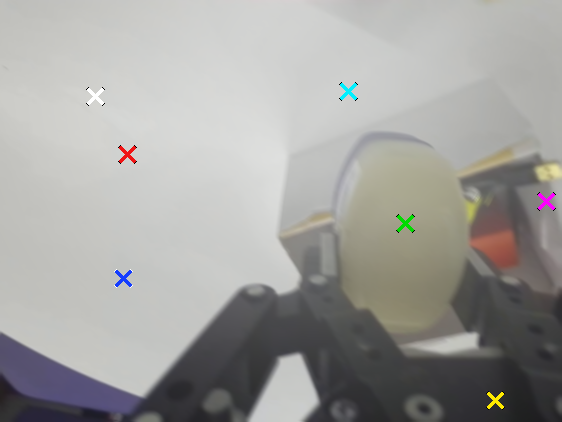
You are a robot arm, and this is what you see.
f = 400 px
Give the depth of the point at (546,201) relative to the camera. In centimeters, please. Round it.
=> 25
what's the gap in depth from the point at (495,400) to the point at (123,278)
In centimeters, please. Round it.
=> 41
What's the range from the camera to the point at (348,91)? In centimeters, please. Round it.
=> 31
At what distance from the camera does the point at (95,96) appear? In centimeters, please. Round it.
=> 34
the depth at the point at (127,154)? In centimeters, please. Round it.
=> 37
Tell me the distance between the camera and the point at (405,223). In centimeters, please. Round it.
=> 13
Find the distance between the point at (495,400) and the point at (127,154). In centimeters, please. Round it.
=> 35
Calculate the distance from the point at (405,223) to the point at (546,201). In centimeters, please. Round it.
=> 18
